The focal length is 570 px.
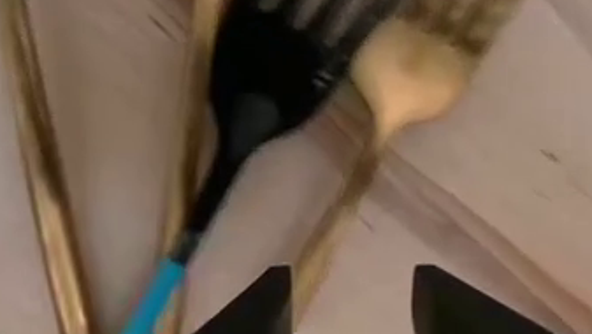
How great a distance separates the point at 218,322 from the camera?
0.261 feet

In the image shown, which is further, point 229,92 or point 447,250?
point 447,250

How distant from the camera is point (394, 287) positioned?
0.140 m

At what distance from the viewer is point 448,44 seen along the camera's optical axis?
118 mm

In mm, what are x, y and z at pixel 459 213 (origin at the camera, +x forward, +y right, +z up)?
(134, 39, -11)

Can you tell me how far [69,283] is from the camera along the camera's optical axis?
13.0cm

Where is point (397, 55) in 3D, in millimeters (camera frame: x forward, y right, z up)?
(116, 21, 22)

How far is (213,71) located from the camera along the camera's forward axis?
0.377 feet

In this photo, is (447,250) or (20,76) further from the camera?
(447,250)

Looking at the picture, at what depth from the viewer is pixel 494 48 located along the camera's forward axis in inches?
4.72

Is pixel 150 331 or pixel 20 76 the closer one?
pixel 20 76

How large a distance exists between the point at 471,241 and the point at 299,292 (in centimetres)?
4.4

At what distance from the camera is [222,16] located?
4.37 inches

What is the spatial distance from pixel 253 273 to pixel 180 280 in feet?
0.056

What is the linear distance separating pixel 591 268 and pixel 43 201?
0.133 metres

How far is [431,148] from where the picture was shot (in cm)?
12.7

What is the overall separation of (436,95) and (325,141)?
25mm

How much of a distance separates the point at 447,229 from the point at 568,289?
4.0 centimetres

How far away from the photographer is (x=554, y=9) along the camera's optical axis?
11.8 centimetres

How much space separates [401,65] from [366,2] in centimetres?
1.4

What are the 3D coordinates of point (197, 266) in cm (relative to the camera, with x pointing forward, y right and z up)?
(13.2, -2.3, -2.3)
